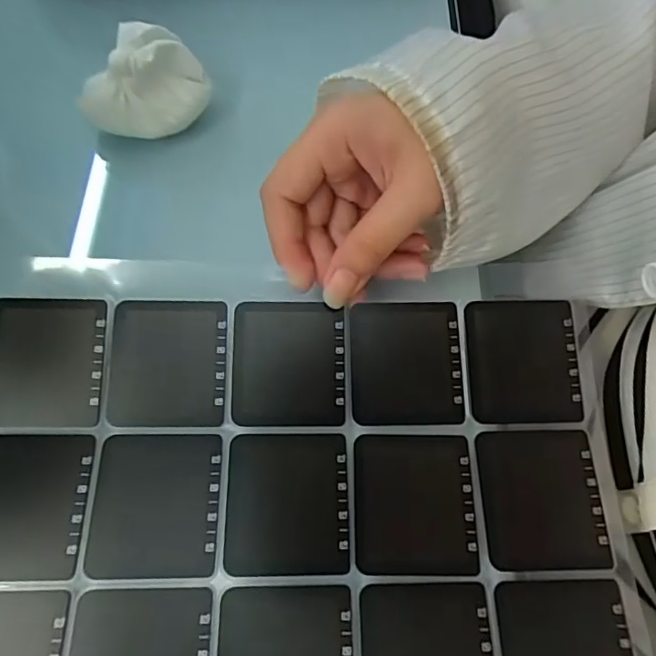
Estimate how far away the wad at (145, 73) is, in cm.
27.9
